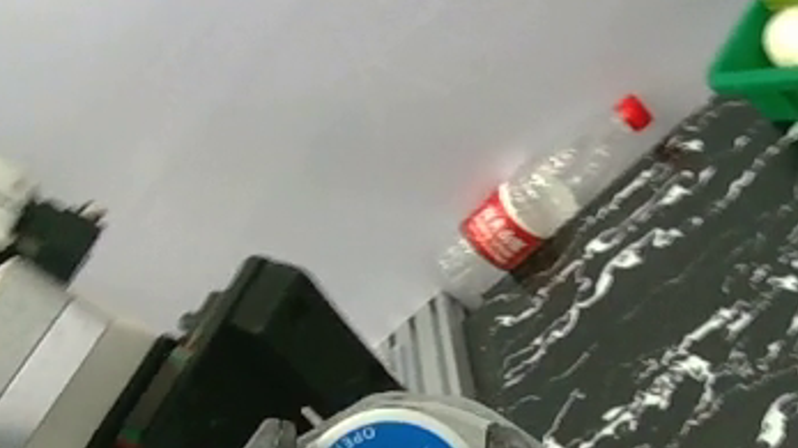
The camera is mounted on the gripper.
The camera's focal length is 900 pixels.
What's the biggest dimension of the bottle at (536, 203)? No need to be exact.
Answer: about 24 centimetres
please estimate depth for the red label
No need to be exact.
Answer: about 80 centimetres
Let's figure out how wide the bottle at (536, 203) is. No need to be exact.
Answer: about 6 centimetres
